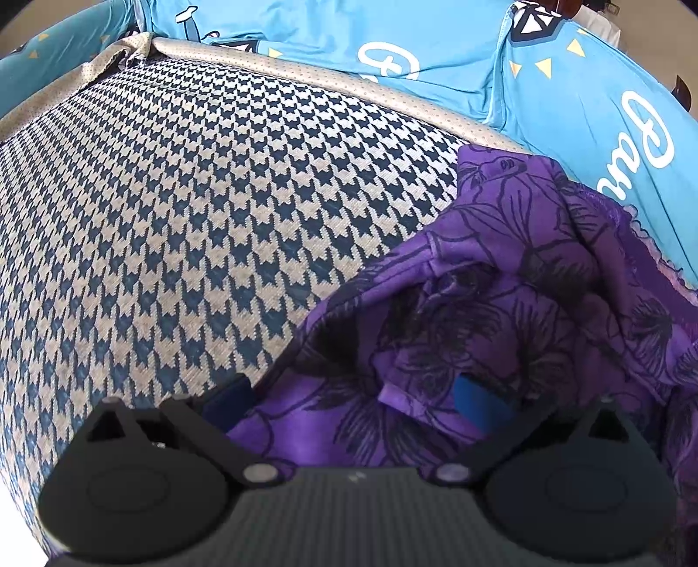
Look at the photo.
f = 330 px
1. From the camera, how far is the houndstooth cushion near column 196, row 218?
20.6cm
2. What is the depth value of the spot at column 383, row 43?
27.9cm
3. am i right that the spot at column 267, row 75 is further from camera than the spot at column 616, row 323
Yes
